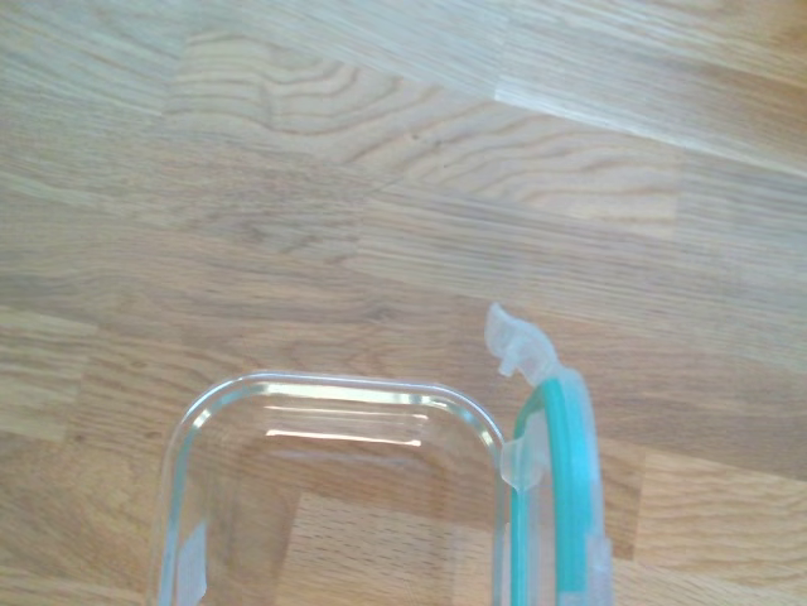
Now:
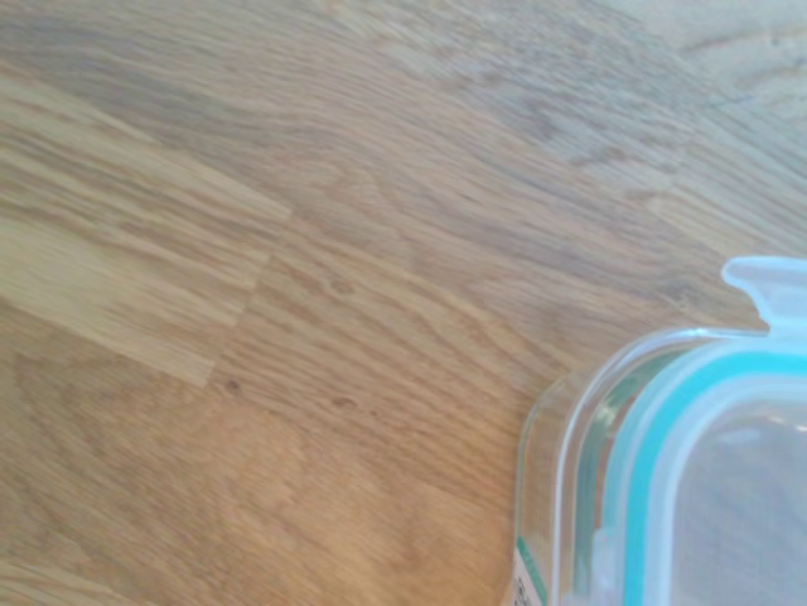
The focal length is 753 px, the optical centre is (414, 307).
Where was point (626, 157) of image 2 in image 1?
[319, 238]
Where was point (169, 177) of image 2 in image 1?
[21, 327]
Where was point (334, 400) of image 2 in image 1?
[146, 434]
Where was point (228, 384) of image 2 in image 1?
[77, 437]
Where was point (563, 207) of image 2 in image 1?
[280, 280]
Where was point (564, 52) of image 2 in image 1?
[260, 187]
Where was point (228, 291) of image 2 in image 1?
[67, 383]
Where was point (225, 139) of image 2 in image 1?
[50, 297]
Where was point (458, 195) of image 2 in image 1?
[205, 291]
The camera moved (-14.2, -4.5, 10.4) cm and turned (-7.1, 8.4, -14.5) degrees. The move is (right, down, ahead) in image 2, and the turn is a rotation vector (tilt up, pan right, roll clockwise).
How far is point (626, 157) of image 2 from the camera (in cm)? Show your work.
Match in image 1: (319, 238)
Lens distortion: small
Corrected for the turn = (319, 238) rotated by (7.1, -8.4, 14.5) degrees = (235, 103)
Parallax in x = 235 − 626 = -391 px
Pixels from centre = 235 − 414 = -179 px
Depth = (focal length × move right − pixels from centre × move ahead) / parallax = (753 × (-14.2) − (-179) × 10.4) / (-391) = (-10692.6 − (-1861.6)) / (-391) = -8831 / (-391) = 22.6 cm
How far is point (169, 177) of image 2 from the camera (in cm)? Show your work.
Match in image 1: (21, 327)
Lens distortion: small
Corrected for the turn = (21, 327) rotated by (7.1, -8.4, 14.5) degrees = (-117, 107)
Parallax in x = -117 − 169 = -286 px
Pixels from centre = -117 − 414 = -531 px
Depth = (focal length × move right − pixels from centre × move ahead) / parallax = (753 × (-14.2) − (-531) × 10.4) / (-286) = (-10692.6 − (-5522.4)) / (-286) = -5170.2 / (-286) = 18.1 cm
